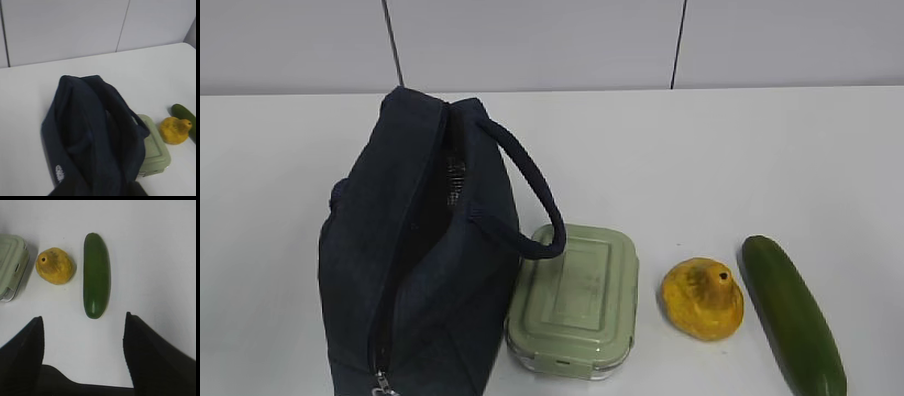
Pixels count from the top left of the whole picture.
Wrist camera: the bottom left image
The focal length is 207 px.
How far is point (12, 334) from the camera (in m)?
0.397
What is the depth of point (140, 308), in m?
0.368
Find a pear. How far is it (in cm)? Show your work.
Pixel: (55, 265)
Endpoints: (44, 280), (66, 251)
Apparent span = sqrt((66 - 44)**2 + (280 - 251)**2) = 36 px
True span ~ 6.8 cm
Depth = focal length * true span / apparent span = 207 * 6.8 / 36 = 39.1 cm
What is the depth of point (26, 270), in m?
0.452
